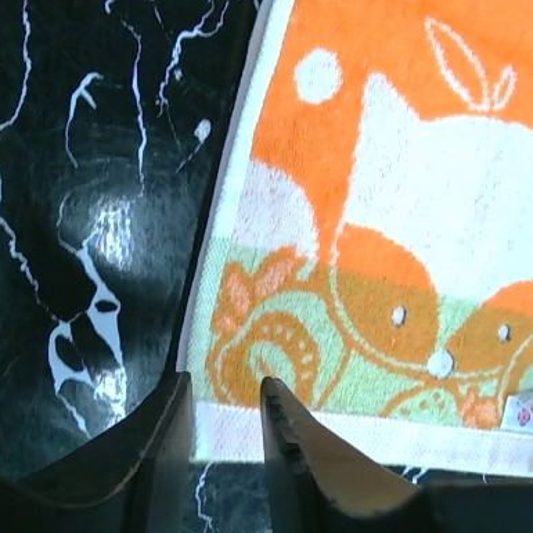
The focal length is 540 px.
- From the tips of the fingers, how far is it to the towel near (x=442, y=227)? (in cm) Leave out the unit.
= 12.4
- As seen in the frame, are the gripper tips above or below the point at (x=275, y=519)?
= above
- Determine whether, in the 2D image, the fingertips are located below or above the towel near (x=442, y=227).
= below
